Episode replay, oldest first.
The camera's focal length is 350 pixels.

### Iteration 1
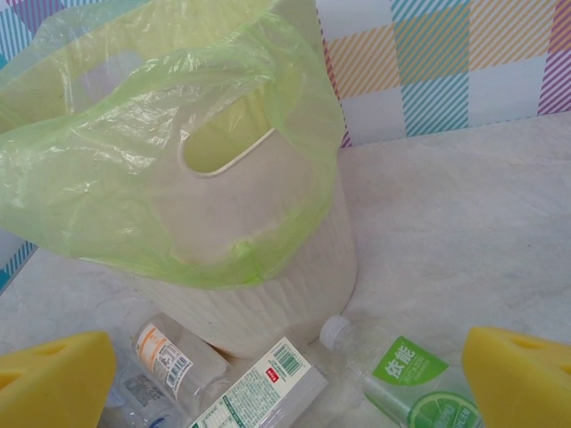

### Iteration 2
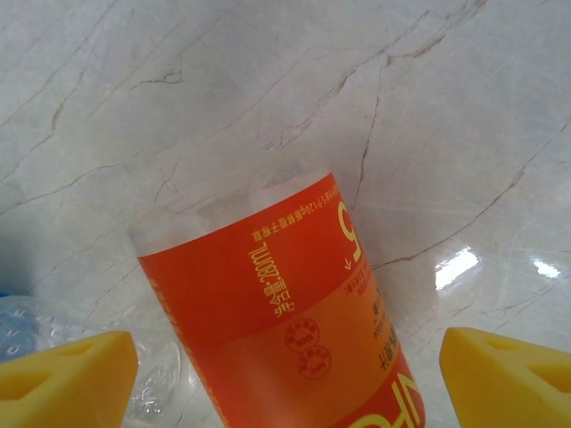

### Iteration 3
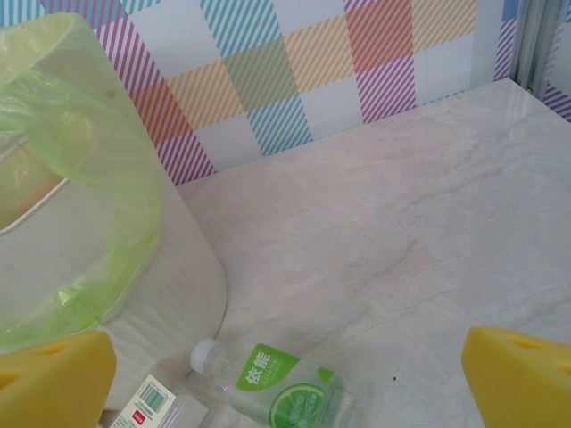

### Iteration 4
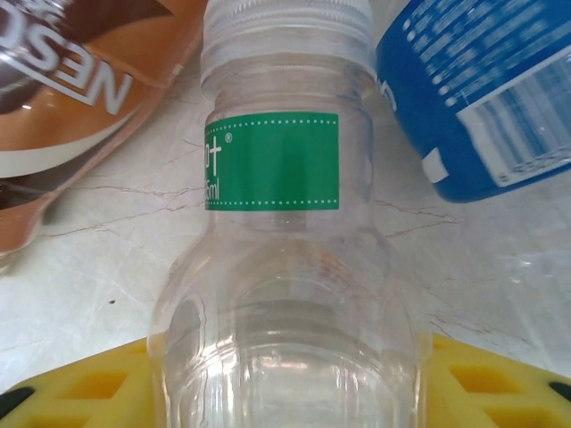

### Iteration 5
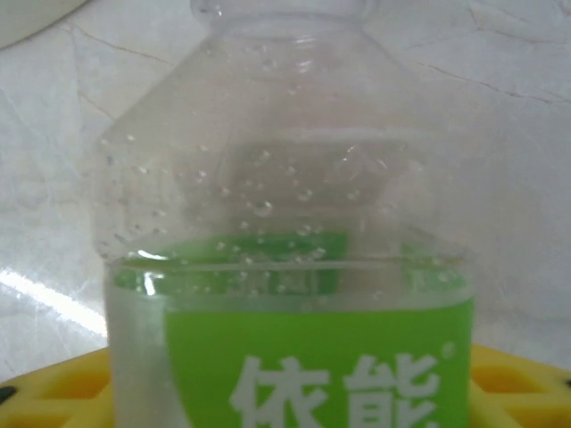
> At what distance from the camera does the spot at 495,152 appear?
0.094 meters
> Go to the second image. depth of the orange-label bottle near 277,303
0.077 meters
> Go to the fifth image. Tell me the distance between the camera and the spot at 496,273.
0.097 meters
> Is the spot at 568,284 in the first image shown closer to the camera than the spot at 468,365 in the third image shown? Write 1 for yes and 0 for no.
0
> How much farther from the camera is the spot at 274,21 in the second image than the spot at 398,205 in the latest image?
0.026 meters
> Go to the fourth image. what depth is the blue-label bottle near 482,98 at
0.071 meters
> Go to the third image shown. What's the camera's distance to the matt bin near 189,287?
0.333 meters
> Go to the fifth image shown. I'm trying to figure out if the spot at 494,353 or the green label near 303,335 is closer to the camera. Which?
the green label near 303,335
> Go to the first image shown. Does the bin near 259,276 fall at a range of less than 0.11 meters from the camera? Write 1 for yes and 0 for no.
0
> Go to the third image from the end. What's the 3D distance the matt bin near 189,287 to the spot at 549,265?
0.343 meters
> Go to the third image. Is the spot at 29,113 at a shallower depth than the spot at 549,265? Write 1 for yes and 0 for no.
1
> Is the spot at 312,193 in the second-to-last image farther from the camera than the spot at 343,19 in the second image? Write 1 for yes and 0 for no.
0
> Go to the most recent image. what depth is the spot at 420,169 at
0.095 meters
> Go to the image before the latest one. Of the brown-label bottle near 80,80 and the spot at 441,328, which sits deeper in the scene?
the spot at 441,328
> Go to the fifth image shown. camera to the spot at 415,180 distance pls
0.096 meters
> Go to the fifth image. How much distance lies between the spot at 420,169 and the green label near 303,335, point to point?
0.066 meters
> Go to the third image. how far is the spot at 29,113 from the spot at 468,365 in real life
0.213 meters
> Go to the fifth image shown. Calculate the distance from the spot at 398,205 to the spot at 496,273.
0.034 meters
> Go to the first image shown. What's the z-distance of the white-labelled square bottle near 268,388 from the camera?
0.283 meters
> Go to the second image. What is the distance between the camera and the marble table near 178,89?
0.131 meters
